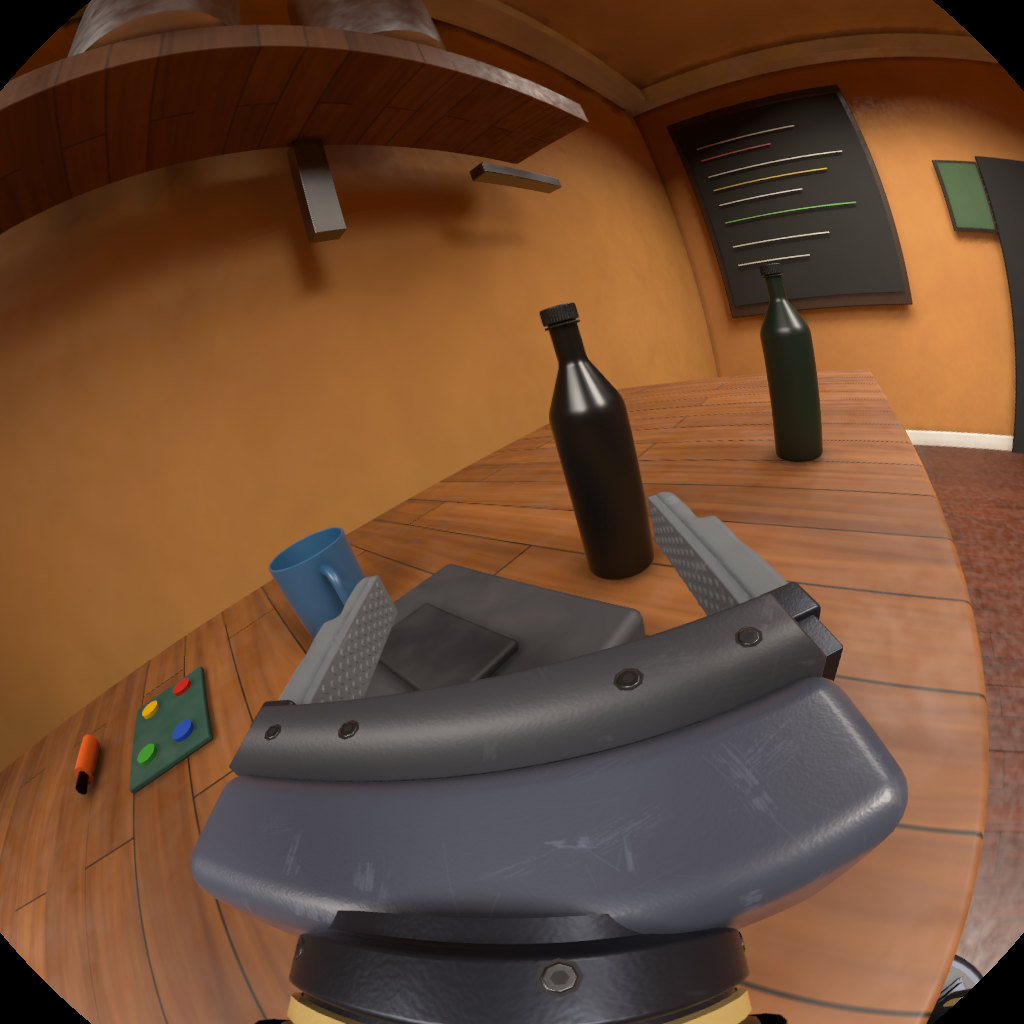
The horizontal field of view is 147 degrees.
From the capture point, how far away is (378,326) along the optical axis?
3.162 ft

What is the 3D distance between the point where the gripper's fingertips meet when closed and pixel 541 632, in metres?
0.097

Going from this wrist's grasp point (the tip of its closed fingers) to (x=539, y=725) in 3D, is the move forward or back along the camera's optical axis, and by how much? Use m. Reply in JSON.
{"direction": "back", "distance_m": 0.102}

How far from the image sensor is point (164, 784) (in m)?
0.211

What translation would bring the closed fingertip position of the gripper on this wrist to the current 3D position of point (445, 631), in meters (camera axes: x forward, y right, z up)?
(0.095, -0.044, -0.059)

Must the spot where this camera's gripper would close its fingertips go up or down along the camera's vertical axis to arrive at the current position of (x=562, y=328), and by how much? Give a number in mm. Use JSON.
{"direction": "up", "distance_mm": 161}

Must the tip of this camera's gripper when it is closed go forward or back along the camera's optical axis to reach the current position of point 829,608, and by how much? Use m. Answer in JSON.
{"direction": "forward", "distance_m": 0.065}

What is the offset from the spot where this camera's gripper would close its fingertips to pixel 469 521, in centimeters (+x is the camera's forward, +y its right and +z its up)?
(44.8, -6.5, 0.4)

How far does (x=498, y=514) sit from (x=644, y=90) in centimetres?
366.6

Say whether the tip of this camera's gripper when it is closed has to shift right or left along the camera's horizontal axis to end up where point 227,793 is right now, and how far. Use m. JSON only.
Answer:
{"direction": "left", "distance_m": 0.054}

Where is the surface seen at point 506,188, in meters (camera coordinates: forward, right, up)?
(1.229, -0.022, 1.290)

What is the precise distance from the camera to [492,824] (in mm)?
39

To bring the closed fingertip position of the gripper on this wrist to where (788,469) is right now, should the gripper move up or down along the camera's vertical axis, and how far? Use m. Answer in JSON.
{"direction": "up", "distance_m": 0.073}

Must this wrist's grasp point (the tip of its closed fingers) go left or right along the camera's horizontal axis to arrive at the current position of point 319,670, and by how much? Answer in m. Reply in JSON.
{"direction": "left", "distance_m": 0.059}

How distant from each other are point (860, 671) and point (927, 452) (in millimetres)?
3239

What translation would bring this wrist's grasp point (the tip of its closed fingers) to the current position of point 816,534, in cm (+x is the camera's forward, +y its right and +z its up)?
(14.2, 28.3, -0.2)

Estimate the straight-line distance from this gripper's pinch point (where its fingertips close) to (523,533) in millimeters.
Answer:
351

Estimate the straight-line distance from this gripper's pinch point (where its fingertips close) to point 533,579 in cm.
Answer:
24.9

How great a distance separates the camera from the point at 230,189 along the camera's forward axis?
595mm

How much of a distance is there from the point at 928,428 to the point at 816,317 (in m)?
1.244
